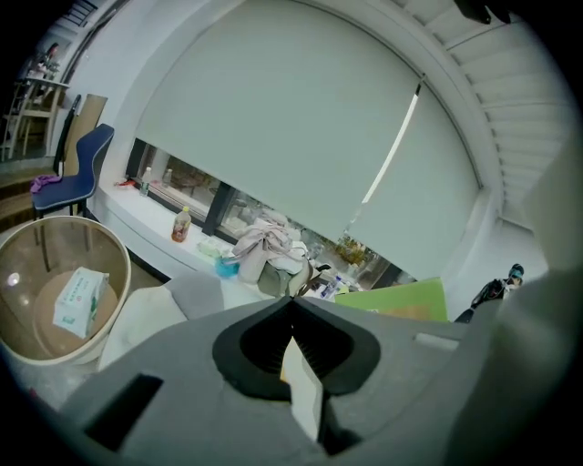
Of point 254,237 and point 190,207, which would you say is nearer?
point 254,237

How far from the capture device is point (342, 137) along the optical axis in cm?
72.3

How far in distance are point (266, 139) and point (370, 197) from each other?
759mm

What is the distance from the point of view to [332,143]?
2.396 ft

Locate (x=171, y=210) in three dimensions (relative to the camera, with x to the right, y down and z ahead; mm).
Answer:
(-890, -148, 825)

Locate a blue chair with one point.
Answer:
[89, 168]

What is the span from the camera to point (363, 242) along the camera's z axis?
3.126 feet

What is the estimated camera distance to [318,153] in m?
0.744

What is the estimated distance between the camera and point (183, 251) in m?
0.636

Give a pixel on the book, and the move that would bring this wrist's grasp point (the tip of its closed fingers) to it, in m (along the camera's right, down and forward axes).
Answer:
(401, 300), offset (0.134, 0.038, 0.029)

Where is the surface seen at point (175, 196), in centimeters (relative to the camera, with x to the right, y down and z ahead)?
(-96.2, -28.6, 92.1)

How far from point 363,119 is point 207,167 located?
1.038 metres

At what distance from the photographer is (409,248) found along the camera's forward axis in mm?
1019

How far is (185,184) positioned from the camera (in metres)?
0.955

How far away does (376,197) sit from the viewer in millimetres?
861

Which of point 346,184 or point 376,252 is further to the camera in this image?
point 376,252

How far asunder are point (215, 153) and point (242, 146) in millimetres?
172

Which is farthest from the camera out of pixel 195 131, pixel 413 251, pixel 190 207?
pixel 413 251

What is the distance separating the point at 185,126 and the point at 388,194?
4.757 feet
